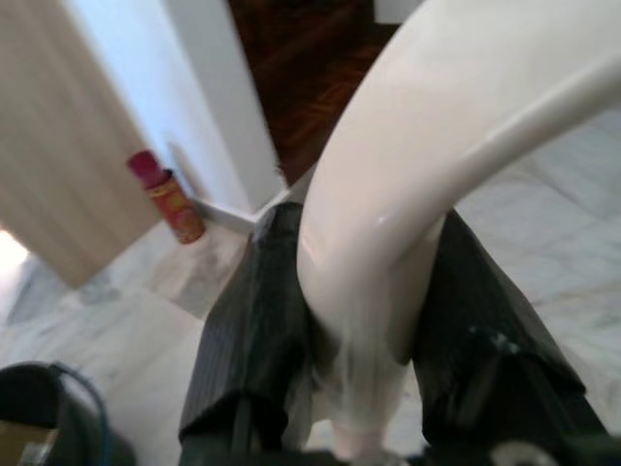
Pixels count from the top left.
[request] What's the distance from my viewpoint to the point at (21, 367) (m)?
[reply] 0.744
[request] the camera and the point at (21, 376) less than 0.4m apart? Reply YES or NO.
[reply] NO
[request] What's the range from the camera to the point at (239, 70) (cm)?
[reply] 94.6
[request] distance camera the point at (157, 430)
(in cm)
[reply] 83.9
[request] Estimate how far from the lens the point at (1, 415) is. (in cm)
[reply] 77.5
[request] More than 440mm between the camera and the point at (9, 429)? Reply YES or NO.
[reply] YES
